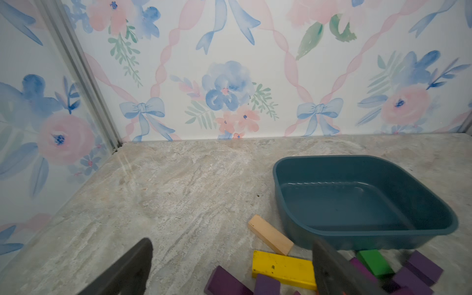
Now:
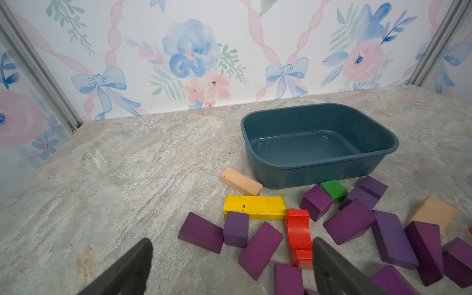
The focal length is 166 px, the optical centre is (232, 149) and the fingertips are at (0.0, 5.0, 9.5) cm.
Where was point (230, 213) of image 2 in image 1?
[260, 276]
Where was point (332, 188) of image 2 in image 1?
[374, 263]
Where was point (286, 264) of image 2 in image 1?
out of view
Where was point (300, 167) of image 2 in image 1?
[338, 236]
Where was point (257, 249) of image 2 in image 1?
out of view
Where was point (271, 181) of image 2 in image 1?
[302, 240]
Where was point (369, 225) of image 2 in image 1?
out of view
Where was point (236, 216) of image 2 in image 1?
[267, 282]
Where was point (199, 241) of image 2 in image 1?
out of view
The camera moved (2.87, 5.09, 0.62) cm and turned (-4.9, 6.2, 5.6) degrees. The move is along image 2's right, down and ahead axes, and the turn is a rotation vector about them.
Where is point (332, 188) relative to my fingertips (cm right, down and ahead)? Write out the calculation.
Match in image 1: (374, 263)
Lens distortion: small, but non-square pixels can throw off triangulation
Depth by eye ~ 25.7 cm
Right of the camera ~ 15.6 cm
Down from the camera ~ 5.7 cm
Offset = (right, down, depth) - fingertips = (15.6, 5.7, 25.7) - (0.0, 5.0, 9.5) = (15.6, 0.7, 16.2) cm
Is that point where the fingertips would close? no
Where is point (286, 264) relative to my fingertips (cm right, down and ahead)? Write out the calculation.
Match in image 1: out of view, so can't triangulate
Depth by eye ~ 18.7 cm
Right of the camera ~ 6.1 cm
Down from the camera ~ 12.2 cm
Offset = (right, down, depth) - fingertips = (6.1, 12.2, 18.7) - (0.0, 5.0, 9.5) = (6.1, 7.2, 9.2) cm
Is that point where the fingertips would close? no
